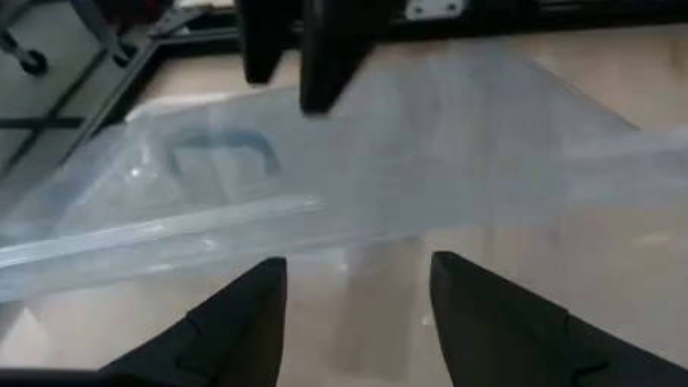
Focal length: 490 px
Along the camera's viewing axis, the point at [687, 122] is 35.7 centimeters out.
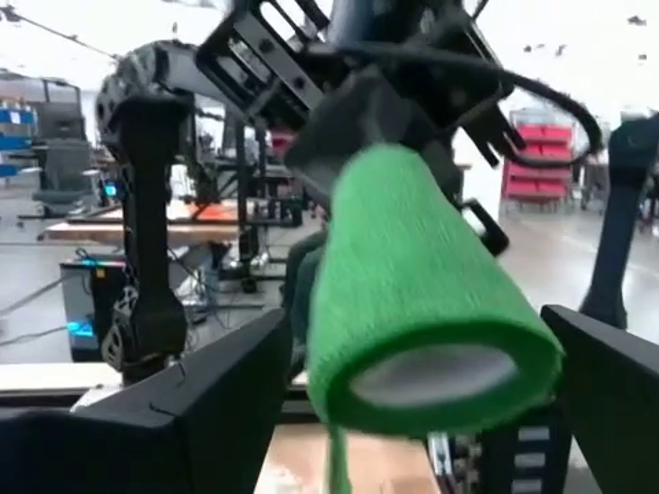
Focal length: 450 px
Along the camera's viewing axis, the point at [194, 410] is 6.2 centimeters out.
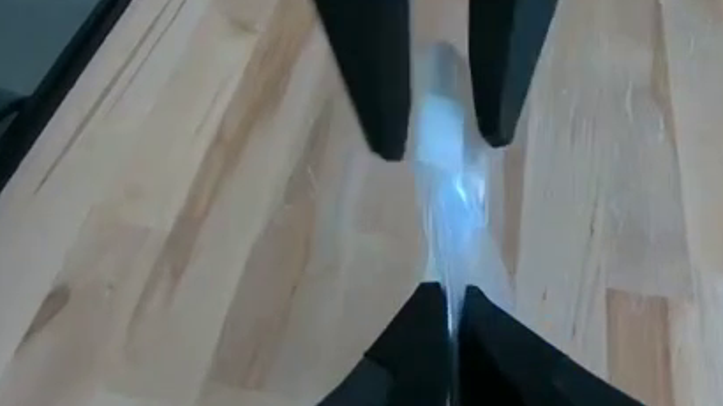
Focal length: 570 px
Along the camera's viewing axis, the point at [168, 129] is 33.2 centimeters out.
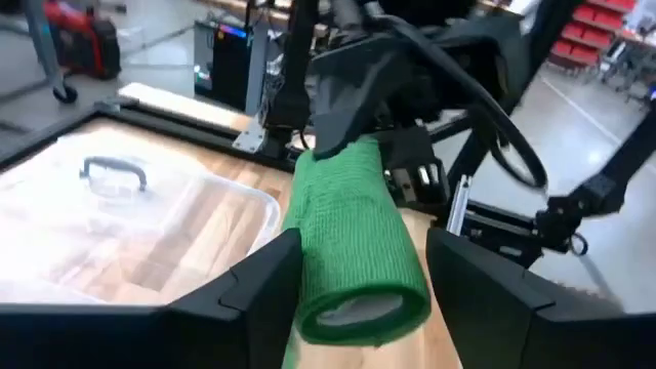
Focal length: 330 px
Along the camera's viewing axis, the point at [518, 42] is 19.2 centimeters out.
